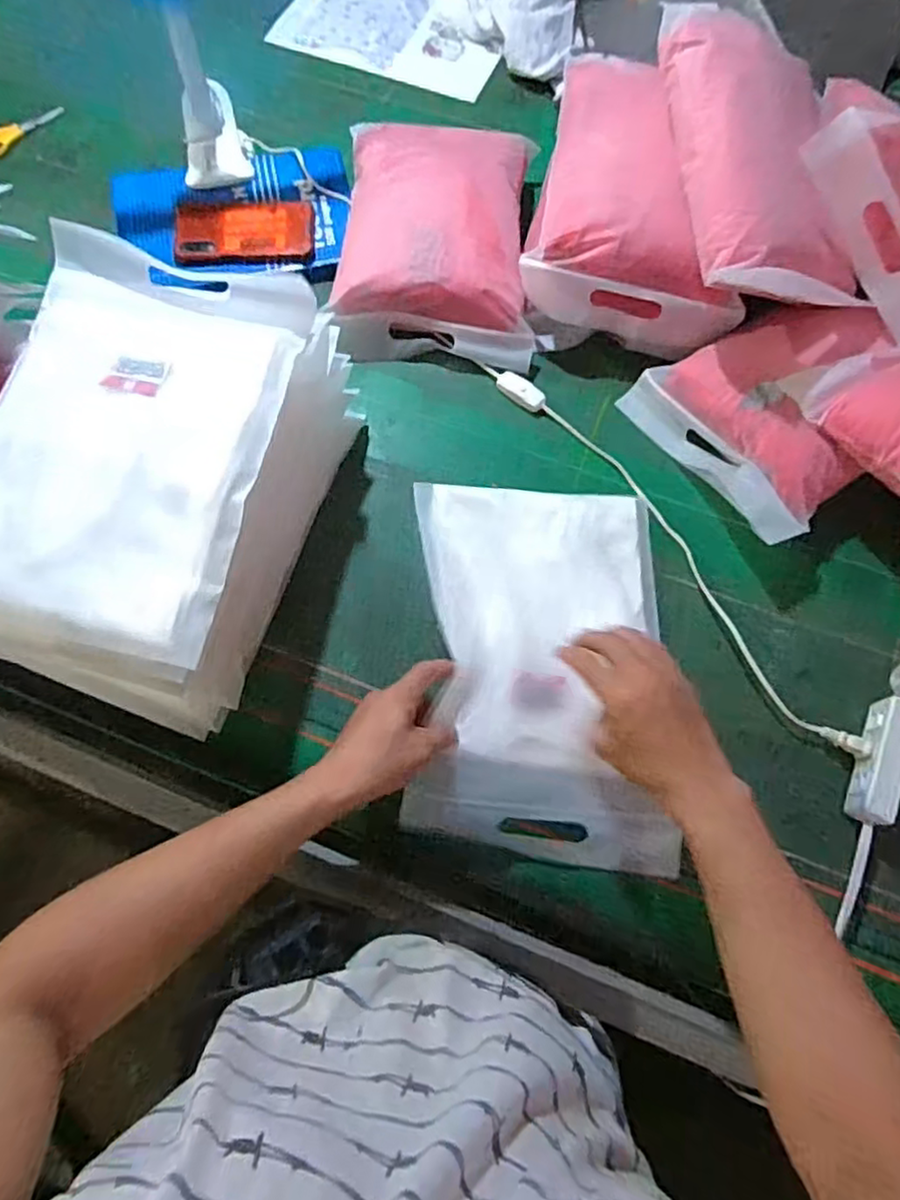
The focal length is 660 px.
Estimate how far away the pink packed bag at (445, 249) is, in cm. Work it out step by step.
Edges: (412, 124), (412, 357)
True size parallel to the image plane ≈ 26.5 cm
Size in the image = 357 − 124 = 233 px
Depth = focal length × true size / size in the image = 660 × 26.5 / 233 = 75.1 cm
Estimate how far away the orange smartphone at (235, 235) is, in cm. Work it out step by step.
Edges: (173, 235), (314, 230)
True size parallel to the image plane ≈ 16.6 cm
Size in the image = √((314 − 173)² + (235 − 230)²) = 141 px
Depth = focal length × true size / size in the image = 660 × 16.6 / 141 = 77.7 cm
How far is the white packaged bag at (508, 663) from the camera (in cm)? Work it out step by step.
Edges: (545, 492), (545, 862)
True size parallel to the image plane ≈ 34.0 cm
Size in the image = 862 − 492 = 370 px
Depth = focal length × true size / size in the image = 660 × 34.0 / 370 = 60.6 cm
